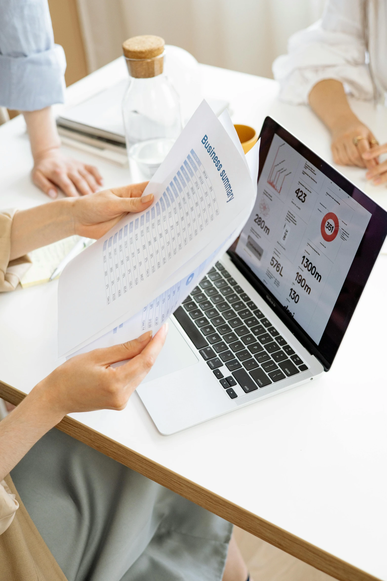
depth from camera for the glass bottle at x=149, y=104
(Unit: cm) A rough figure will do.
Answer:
110
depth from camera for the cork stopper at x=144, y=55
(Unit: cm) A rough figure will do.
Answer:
102
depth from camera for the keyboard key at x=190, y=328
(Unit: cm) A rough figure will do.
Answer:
89
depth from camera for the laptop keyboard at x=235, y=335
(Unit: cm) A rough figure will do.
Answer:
88
